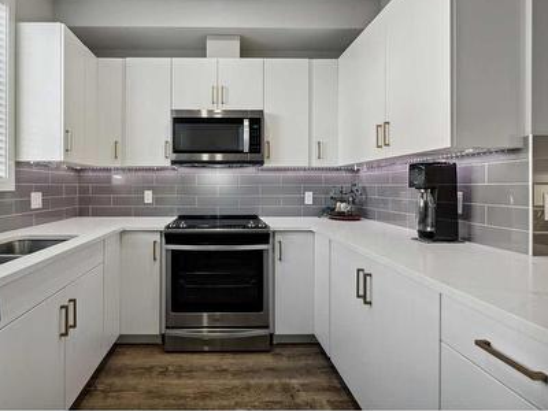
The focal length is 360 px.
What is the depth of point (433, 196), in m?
1.79
